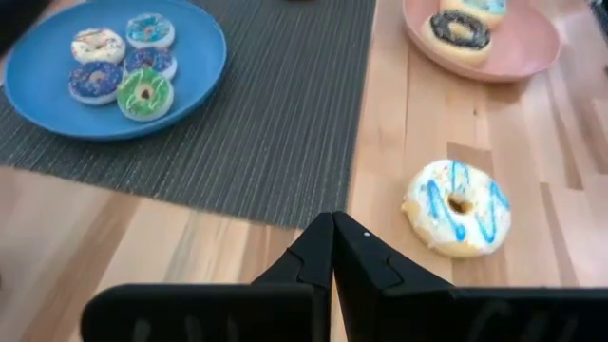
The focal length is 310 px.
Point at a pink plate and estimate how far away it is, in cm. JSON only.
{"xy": [524, 52], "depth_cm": 37.4}
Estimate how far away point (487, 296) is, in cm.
3.5
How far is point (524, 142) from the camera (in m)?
0.310
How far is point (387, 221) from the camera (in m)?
0.255
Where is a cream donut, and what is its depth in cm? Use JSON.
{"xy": [457, 208], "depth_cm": 25.0}
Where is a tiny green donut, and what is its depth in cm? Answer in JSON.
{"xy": [144, 96], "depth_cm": 27.1}
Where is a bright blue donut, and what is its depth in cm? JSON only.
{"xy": [100, 86], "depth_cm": 27.9}
